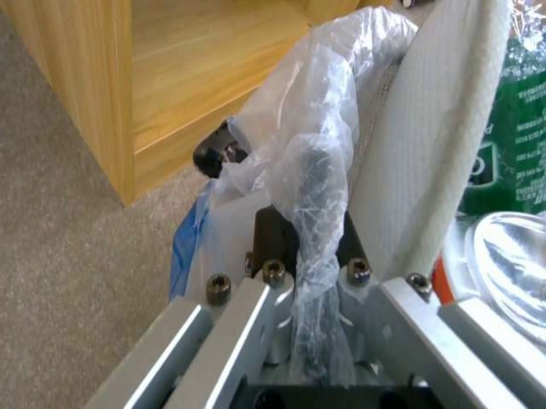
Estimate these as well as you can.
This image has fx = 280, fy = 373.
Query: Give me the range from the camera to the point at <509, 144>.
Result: approx. 15 cm
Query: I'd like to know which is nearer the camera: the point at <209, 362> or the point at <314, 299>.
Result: the point at <209, 362>
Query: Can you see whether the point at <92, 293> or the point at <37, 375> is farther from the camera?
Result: the point at <92, 293>
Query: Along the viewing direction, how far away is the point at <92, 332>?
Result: approx. 37 cm
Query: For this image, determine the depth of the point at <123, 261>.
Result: approx. 42 cm
